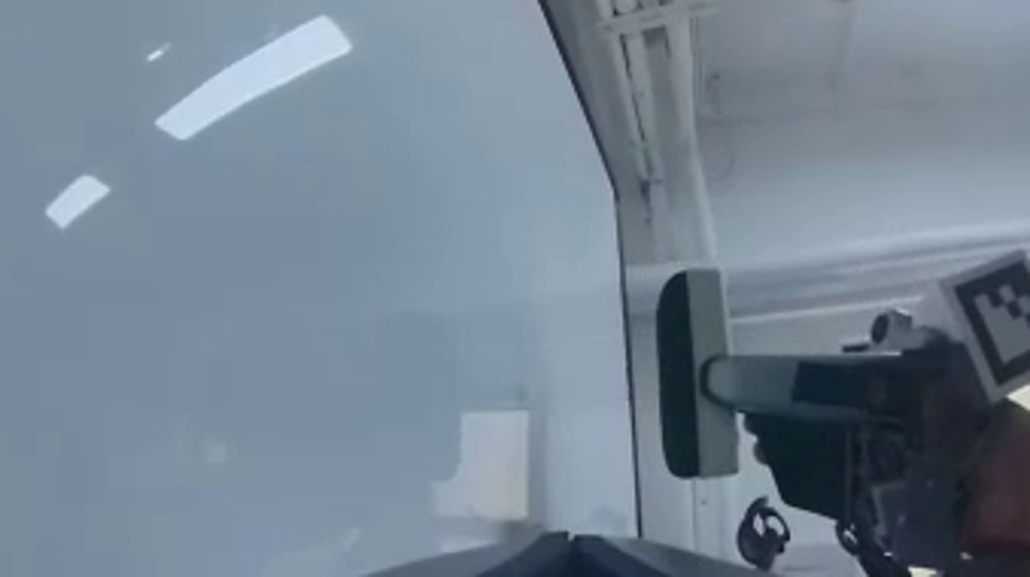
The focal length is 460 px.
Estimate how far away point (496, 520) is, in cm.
21.2
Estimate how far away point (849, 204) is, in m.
2.203
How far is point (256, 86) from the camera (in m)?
0.101
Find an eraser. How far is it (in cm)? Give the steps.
Position in the image: (691, 378)
Endpoints: (691, 268), (700, 477)
Span in pixels = √((700 - 691)² + (477 - 268)²) = 209 px
Actual span ≈ 10.8 cm
Depth = focal length · actual span / span in pixels = 460 · 10.8 / 209 = 23.8 cm
